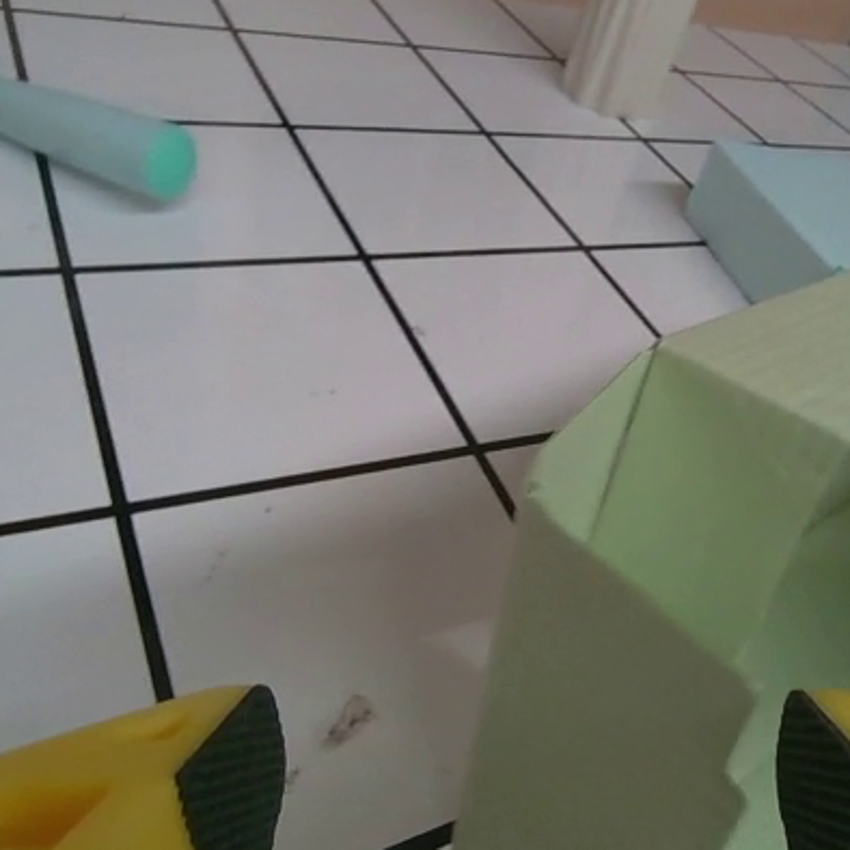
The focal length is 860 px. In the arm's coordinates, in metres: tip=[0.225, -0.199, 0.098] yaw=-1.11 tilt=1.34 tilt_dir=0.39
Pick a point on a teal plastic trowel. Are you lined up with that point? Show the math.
Teal plastic trowel: pixel (57, 128)
Going straight down, the gripper lands: below the picture
Error right in the picture ≈ -0.146 m
Error up in the picture ≈ 0.232 m
Picture right, in the arm's axes = (cos(yaw), sin(yaw)) = (cos(-1.11), sin(-1.11)) = (0.445, -0.896)
Picture up, in the arm's axes = (-sin(yaw), cos(yaw)) = (0.896, 0.445)
Move = error right * picture right + error up * picture up = -0.146 * (0.445, -0.896) + 0.232 * (0.896, 0.445) = (0.143, 0.234) m
Target = tip + move = (0.225, -0.199) + (0.143, 0.234) = (0.368, 0.035) m
Distance to move = sqrt(0.143^2 + 0.234^2) = 0.274 m
Lined up (within 0.02 m)? 0.274 >= 0.02, so no
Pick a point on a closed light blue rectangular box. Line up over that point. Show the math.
Closed light blue rectangular box: pixel (823, 208)
Going straight down, the gripper lands: below the picture
Error right in the picture ≈ 0.145 m
Error up in the picture ≈ 0.287 m
Picture right, in the arm's axes = (cos(yaw), sin(yaw)) = (cos(-1.11), sin(-1.11)) = (0.445, -0.896)
Picture up, in the arm's axes = (-sin(yaw), cos(yaw)) = (0.896, 0.445)
Move = error right * picture right + error up * picture up = 0.145 * (0.445, -0.896) + 0.287 * (0.896, 0.445) = (0.322, -0.002) m
Target = tip + move = (0.225, -0.199) + (0.322, -0.002) = (0.547, -0.201) m
Distance to move = sqrt(0.322^2 + (-0.002)^2) = 0.322 m
Lined up before moving (within 0.02 m)? 0.322 >= 0.02, so no
